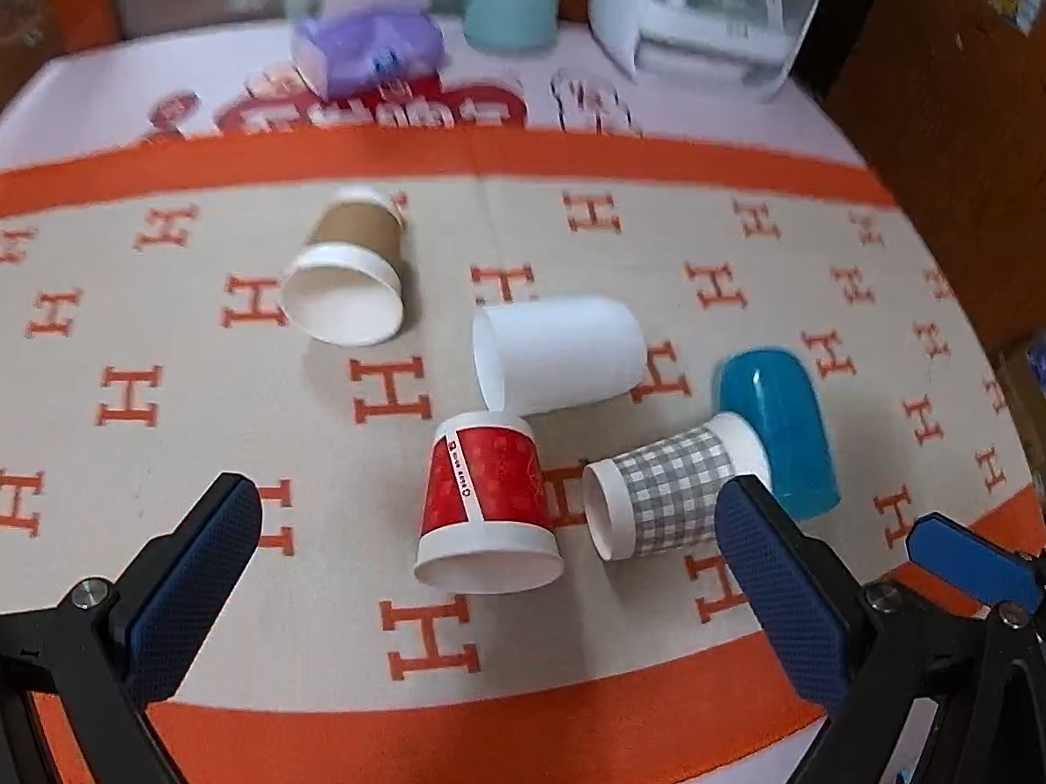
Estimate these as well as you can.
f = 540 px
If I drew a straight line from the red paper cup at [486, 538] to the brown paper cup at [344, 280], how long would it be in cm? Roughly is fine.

17 cm.

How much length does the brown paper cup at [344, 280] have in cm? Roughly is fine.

10 cm.

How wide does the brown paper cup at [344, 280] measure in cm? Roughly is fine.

6 cm.

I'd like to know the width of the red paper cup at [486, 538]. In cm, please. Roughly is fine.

5 cm.

